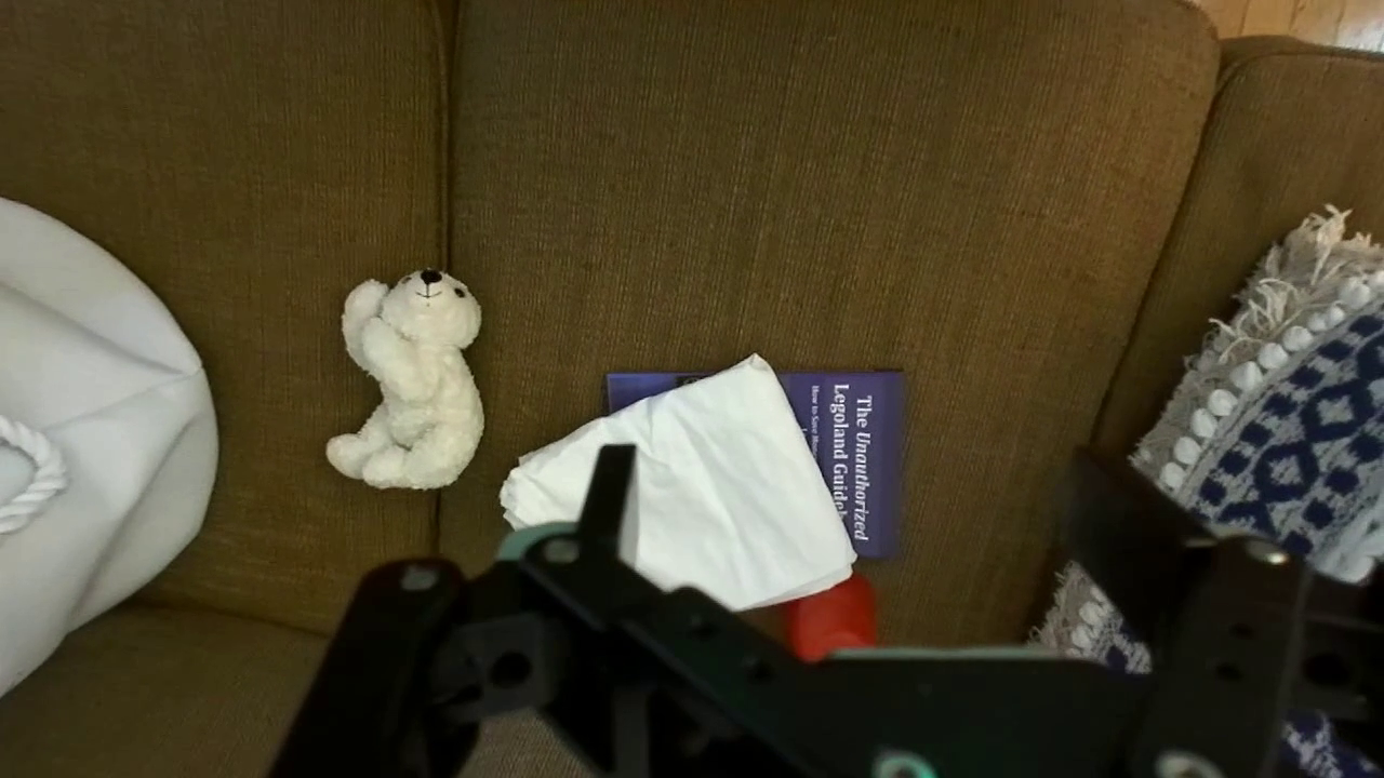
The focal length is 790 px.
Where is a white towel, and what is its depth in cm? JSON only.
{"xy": [746, 477], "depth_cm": 60.9}
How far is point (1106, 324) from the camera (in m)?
0.584
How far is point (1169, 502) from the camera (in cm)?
13.2
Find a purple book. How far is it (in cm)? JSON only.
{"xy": [879, 466], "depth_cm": 62.2}
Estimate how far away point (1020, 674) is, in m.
0.093
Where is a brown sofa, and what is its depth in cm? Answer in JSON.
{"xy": [811, 195], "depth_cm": 57.2}
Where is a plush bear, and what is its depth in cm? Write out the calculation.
Pixel: (427, 401)
Edges: (398, 489), (425, 269)
Span in the image = √((425 - 398)² + (489 - 269)²) = 222 px
True span ≈ 17.3 cm
Depth = focal length × true span / span in the image = 790 × 17.3 / 222 = 61.6 cm
